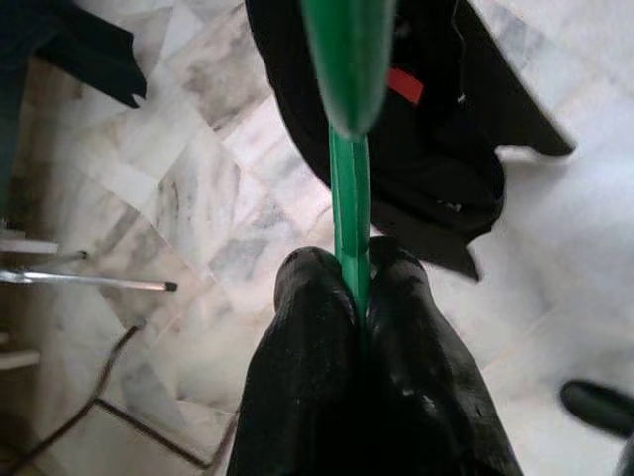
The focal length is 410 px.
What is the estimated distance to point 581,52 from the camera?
2.303ft

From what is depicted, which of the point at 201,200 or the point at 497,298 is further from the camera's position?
the point at 201,200

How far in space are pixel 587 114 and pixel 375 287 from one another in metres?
0.785

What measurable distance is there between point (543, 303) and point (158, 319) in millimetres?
926

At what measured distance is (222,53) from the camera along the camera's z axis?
1069 millimetres

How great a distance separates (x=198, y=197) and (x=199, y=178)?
0.166 ft

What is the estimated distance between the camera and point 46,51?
85.9 cm

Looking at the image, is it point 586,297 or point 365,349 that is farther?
point 586,297

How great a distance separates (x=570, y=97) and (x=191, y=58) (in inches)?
37.11

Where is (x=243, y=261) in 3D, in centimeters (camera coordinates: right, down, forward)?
(-19.0, 5.7, 97.2)

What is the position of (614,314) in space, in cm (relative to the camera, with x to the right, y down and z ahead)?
(45.9, 12.1, 63.1)

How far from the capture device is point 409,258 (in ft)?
0.278

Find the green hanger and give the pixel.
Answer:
(349, 188)

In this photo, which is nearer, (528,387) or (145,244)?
(528,387)

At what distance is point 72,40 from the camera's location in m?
0.897

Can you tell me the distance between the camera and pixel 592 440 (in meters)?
0.628

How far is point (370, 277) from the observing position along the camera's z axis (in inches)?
3.07

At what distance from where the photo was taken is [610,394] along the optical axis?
0.610 meters
